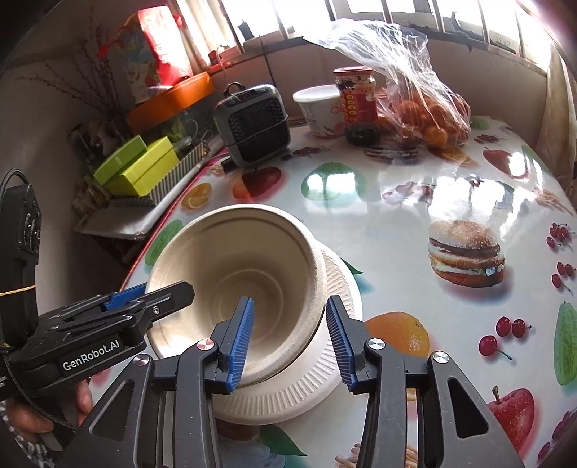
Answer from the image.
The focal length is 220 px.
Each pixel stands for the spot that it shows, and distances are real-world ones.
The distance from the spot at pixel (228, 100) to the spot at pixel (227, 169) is 5.7 in.
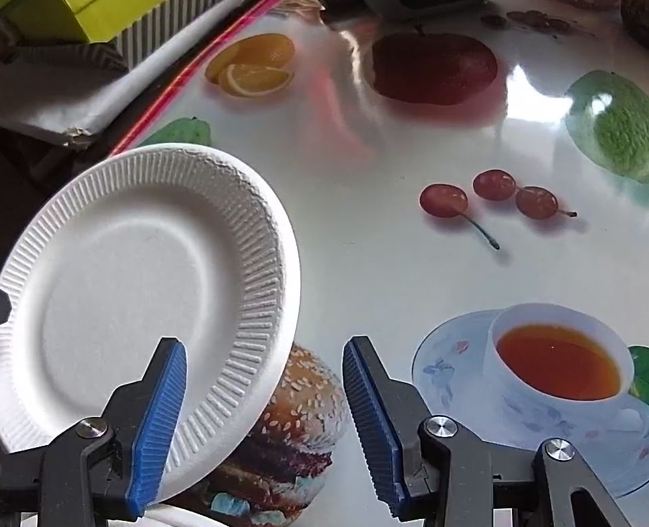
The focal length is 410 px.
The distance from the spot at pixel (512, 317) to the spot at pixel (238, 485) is 4.5 in.
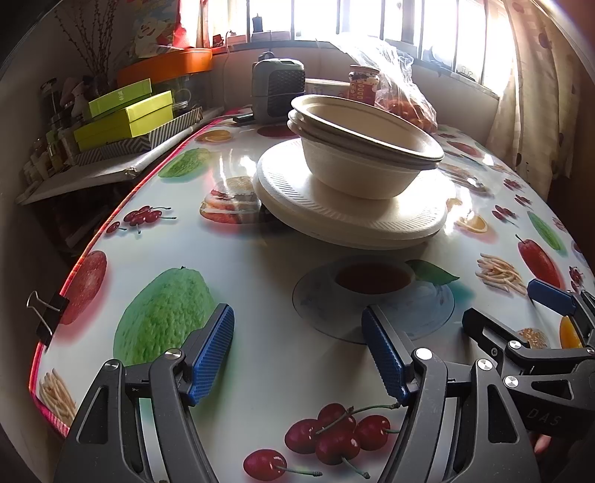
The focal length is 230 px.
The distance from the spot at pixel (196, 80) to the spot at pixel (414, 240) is 27.8 in.
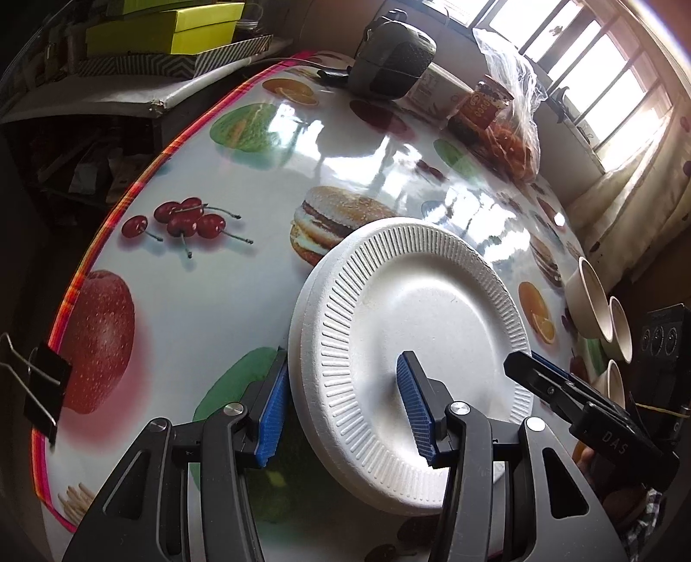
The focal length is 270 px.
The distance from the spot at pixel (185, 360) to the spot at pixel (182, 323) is 0.7 in.
